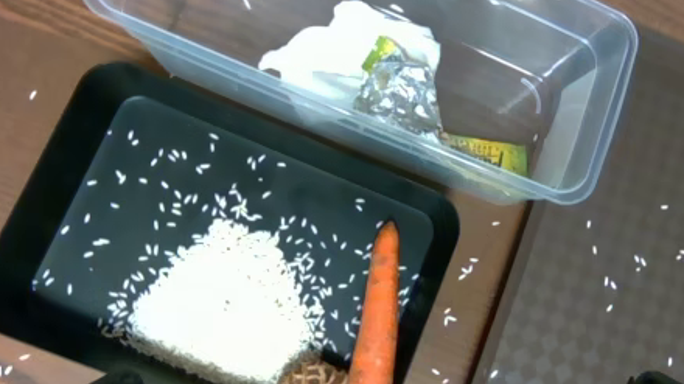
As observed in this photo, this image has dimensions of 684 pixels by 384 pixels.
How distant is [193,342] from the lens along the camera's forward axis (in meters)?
0.36

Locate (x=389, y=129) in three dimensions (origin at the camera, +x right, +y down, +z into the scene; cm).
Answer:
(2.8, -3.6, 29.7)

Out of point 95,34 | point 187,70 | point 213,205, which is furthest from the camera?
point 95,34

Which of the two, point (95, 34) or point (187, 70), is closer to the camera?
point (187, 70)

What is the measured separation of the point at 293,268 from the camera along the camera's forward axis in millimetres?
368

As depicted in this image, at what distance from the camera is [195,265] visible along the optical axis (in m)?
0.37

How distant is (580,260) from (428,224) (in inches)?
4.91

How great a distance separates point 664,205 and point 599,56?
146 mm

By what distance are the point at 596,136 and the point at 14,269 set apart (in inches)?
15.09

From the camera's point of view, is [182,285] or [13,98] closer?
[182,285]

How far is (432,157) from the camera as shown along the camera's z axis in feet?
1.01

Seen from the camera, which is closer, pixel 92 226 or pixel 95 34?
pixel 92 226

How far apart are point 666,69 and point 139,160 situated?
427 mm

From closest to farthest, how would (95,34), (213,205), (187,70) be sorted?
(187,70)
(213,205)
(95,34)

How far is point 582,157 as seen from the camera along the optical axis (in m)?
0.30

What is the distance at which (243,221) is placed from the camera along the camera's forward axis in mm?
373

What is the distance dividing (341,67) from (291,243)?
13.1cm

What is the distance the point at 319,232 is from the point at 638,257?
9.94 inches

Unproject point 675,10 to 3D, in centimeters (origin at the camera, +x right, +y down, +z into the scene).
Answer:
(29.0, -15.9, 42.0)

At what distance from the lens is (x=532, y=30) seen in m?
0.35

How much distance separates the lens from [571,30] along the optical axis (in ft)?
1.10

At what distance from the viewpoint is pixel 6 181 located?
14.92 inches

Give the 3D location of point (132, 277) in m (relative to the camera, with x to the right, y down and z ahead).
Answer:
(-0.145, 0.060, 0.364)
